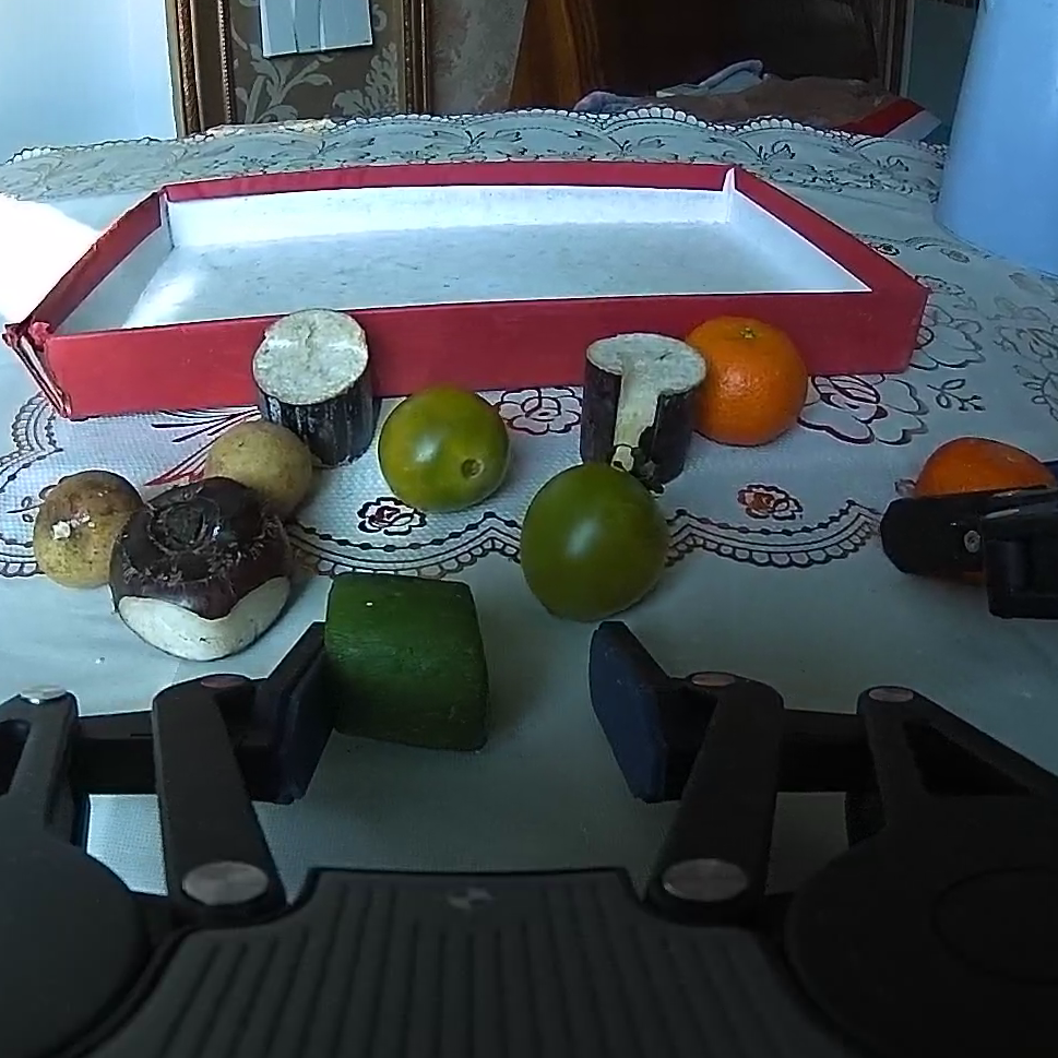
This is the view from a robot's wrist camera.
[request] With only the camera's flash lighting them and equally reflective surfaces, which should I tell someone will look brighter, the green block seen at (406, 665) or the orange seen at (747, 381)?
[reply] the green block
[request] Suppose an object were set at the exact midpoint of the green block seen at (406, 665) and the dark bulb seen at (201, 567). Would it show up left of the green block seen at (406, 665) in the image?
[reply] yes
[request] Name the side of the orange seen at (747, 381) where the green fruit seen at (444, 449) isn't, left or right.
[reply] right
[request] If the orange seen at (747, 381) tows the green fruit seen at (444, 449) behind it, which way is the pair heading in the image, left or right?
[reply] right
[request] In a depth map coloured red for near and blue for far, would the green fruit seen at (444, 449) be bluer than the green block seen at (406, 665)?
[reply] yes
